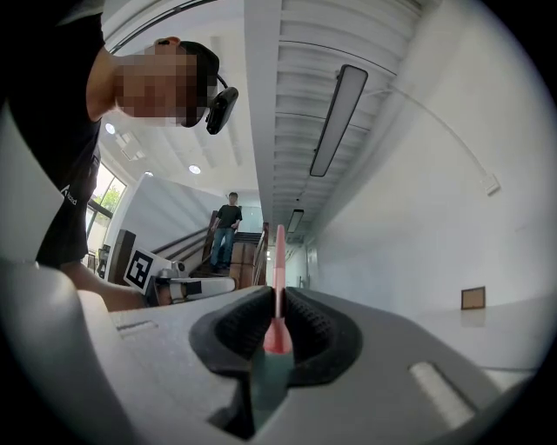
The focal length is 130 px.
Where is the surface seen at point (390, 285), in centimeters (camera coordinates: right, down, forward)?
(101.8, 58.9, 92.8)

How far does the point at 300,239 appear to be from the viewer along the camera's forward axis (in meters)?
4.745

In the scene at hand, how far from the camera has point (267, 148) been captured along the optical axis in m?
1.449

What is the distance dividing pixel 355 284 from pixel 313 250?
2.009 meters

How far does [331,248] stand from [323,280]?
32.12 inches

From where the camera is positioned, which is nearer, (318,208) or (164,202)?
(164,202)

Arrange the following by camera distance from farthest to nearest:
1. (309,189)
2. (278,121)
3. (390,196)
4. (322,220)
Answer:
(322,220), (309,189), (278,121), (390,196)

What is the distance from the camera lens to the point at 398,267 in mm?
877

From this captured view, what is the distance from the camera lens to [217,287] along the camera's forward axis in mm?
204

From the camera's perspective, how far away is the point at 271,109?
1.021 meters

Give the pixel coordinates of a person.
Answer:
(228, 223)

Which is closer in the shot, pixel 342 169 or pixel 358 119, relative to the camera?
pixel 358 119

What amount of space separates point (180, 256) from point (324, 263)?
283.0 cm

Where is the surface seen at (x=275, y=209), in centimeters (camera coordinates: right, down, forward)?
(-10.7, -28.8, 316.5)

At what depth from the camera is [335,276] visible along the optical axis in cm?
210.3

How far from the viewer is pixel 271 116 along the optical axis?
42.75 inches

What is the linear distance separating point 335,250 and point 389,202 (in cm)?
135.8

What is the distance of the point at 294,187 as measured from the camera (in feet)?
7.777
